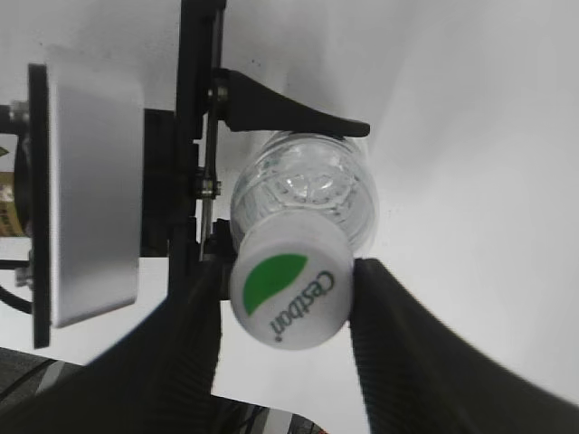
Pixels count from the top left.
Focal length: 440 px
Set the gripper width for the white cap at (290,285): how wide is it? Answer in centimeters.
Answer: About 3.0 centimeters.
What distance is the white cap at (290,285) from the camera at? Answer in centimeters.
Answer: Somewhere near 10.8 centimeters.
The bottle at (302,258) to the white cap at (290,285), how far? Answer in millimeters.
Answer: Roughly 8 millimeters.
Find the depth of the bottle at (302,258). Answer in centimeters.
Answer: Maybe 10.6 centimeters.
